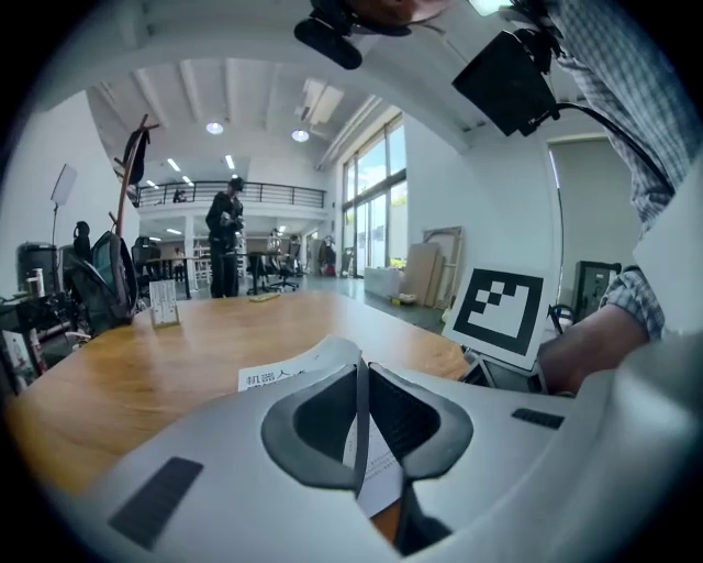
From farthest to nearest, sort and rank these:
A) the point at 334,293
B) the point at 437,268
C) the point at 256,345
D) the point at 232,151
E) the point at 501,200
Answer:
the point at 232,151
the point at 437,268
the point at 501,200
the point at 334,293
the point at 256,345

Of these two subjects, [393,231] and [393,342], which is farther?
[393,231]

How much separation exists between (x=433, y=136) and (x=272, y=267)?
11.924 ft

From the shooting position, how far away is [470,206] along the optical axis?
1962 millimetres

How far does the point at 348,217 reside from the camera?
5.061 m

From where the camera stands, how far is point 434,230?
2.490 m

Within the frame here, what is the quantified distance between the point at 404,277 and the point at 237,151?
6.115 m

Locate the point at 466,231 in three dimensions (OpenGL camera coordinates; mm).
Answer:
(1536, 708, -2061)

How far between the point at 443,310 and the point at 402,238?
182.7 centimetres

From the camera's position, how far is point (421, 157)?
2503 millimetres

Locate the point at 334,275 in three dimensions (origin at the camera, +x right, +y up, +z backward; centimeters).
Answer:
(-74.5, 19.1, -528.6)

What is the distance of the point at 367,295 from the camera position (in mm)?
3075

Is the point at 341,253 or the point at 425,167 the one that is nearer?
the point at 425,167

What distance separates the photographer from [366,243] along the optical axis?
4.455 metres

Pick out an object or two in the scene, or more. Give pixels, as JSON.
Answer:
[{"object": "book", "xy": [276, 379]}, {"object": "small sign stand", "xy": [166, 302]}]

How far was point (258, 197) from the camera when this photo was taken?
462.2cm

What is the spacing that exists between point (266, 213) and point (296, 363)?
5939 mm

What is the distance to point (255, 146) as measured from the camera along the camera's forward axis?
152.76 inches
